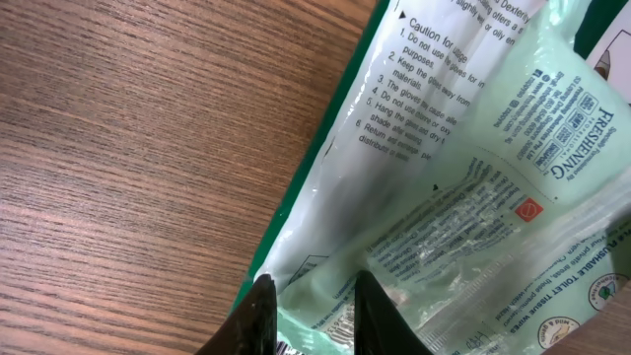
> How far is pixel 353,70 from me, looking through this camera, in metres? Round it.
approx. 0.10m
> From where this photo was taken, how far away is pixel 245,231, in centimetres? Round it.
approx. 12cm
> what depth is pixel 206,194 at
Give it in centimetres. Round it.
approx. 11cm
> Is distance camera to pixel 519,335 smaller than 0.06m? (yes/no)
no
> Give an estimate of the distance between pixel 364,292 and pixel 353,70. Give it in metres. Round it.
approx. 0.07m
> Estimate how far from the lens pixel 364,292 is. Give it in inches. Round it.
approx. 3in
